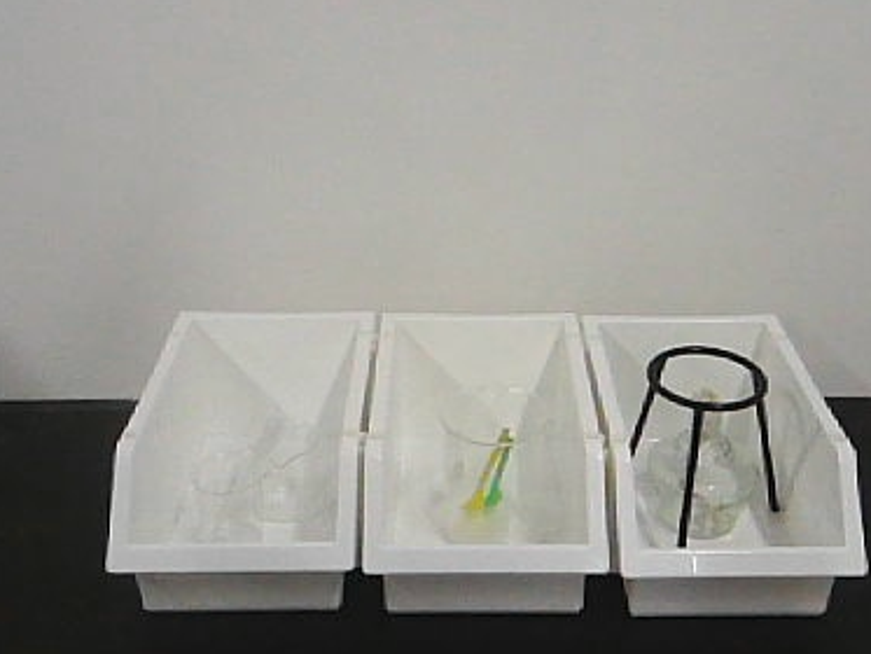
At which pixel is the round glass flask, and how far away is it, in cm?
(718, 508), 83.9 cm
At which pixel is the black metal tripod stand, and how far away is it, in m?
(655, 374), 0.898 m
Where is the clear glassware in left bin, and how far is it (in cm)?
(239, 491), 85.8 cm
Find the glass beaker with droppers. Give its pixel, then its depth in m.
(486, 440), 0.921 m
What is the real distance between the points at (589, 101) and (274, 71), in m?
0.244
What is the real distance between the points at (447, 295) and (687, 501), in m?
0.268
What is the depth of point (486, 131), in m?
0.906
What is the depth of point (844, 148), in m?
0.915
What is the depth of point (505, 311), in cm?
96.6
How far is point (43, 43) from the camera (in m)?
0.880
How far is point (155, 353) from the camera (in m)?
0.978
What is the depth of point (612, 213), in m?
0.936
